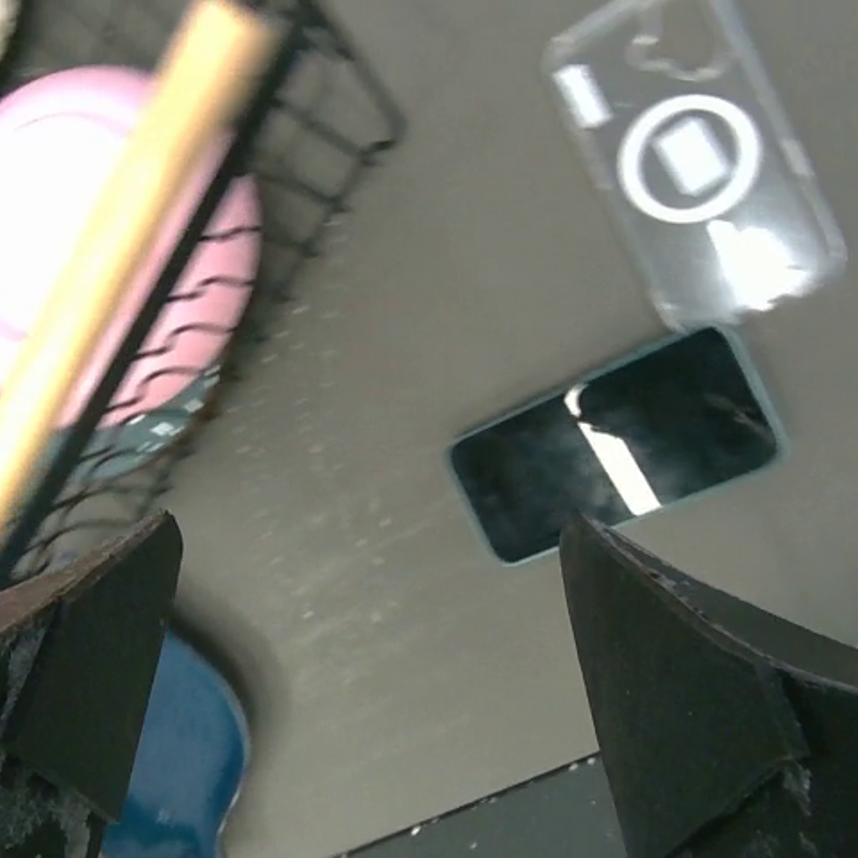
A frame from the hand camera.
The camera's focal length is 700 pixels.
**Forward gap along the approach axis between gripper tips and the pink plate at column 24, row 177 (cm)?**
Approximately 25.7 cm.

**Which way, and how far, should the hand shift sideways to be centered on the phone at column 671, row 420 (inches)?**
5.3 in to the right.

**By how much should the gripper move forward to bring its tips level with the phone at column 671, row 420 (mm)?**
Approximately 131 mm.

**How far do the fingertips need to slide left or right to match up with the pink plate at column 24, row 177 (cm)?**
18.6 cm to the left.

